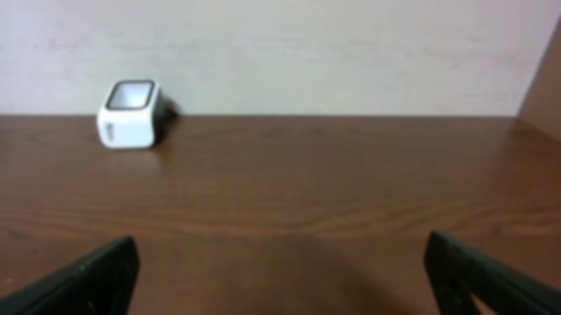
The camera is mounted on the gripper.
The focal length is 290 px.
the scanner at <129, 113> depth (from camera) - 455 mm
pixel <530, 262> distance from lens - 285 mm
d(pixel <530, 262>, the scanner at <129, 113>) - 550 mm
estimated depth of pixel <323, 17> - 508 mm
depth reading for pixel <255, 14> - 507 mm
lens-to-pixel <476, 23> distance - 509 mm
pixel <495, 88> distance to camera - 569 mm
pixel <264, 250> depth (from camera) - 298 mm
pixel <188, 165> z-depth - 436 mm
